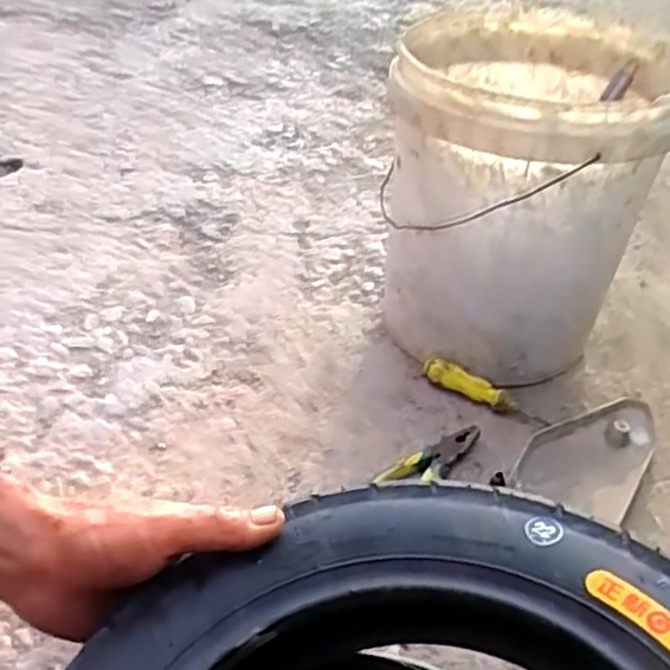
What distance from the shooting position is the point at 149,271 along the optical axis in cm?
114.8

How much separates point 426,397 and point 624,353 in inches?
11.46

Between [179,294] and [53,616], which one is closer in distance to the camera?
[53,616]

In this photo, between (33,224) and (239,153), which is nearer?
(33,224)

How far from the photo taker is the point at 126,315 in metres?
1.058

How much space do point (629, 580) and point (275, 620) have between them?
6.58 inches

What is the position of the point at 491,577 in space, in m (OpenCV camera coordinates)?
(0.075, 0.116, 0.372)

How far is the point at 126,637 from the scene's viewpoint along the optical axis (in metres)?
0.379

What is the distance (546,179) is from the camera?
779 millimetres

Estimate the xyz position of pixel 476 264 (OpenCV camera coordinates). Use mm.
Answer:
(159, -79, 883)

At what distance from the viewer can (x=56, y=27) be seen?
6.894 ft

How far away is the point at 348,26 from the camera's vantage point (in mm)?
2138

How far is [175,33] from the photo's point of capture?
6.704 ft

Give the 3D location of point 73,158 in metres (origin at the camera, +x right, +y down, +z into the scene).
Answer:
(-0.489, -0.332, 1.431)

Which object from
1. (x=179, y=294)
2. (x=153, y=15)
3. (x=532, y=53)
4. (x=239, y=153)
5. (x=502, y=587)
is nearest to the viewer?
(x=502, y=587)

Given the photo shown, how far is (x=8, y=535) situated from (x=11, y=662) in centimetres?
34.8

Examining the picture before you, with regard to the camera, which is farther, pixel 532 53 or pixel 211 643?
pixel 532 53

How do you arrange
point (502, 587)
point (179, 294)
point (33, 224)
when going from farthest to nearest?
1. point (33, 224)
2. point (179, 294)
3. point (502, 587)

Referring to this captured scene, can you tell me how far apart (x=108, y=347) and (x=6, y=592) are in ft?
2.076

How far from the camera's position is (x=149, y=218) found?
1.290m

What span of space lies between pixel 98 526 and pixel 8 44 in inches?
76.18

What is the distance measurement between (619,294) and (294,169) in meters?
0.622

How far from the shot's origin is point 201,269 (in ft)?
3.816
